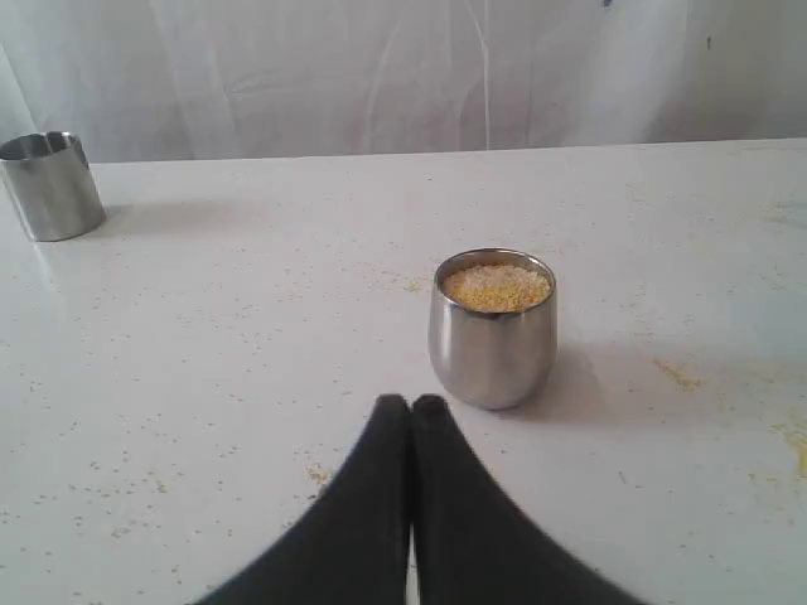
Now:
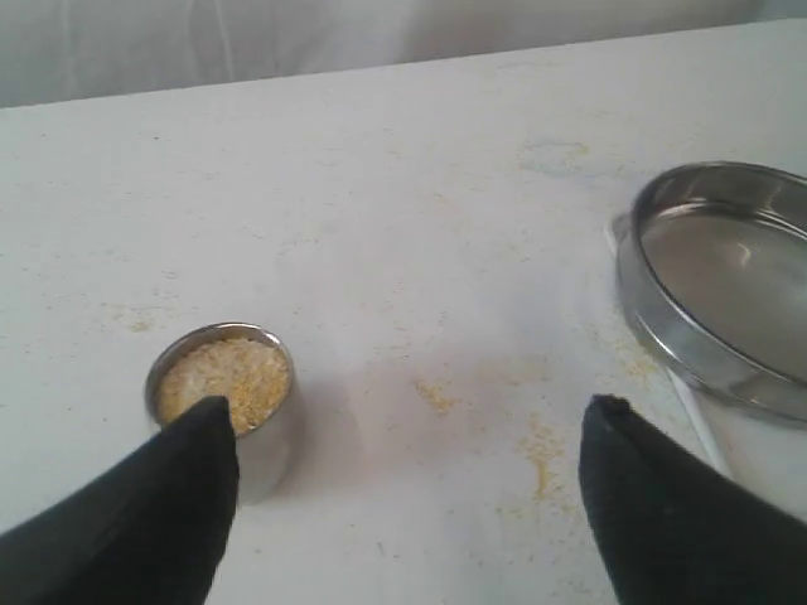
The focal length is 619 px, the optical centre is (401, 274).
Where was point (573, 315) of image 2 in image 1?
out of view
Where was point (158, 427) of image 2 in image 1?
[443, 303]
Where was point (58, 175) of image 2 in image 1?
[353, 195]
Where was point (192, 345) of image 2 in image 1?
[468, 264]
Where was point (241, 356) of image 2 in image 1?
[509, 273]
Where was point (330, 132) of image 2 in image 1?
[577, 185]
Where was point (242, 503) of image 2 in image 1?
[491, 408]
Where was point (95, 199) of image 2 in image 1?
[379, 211]
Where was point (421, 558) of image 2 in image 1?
[664, 493]
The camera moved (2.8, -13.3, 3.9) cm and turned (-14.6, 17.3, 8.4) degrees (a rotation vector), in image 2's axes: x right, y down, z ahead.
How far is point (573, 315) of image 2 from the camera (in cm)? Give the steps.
Match in image 1: out of view, so can't triangulate
Depth ≈ 43.3 cm
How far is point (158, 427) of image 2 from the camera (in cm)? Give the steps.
Match in image 1: (443, 303)
Lens distortion: small
Corrected for the turn = (443, 303) rotated by (14.6, -17.3, -8.4) degrees = (244, 149)
Parallax in y = 149 - 427 = -278 px
Pixels from centre = 149 - 274 = -125 px
Depth = (focal length × move down - pixels from centre × move ahead) / parallax = (619 × (-13.3) - (-125) × 3.9) / (-278) = (-8232.7 - (-487.5)) / (-278) = -7745.2 / (-278) = 27.9 cm
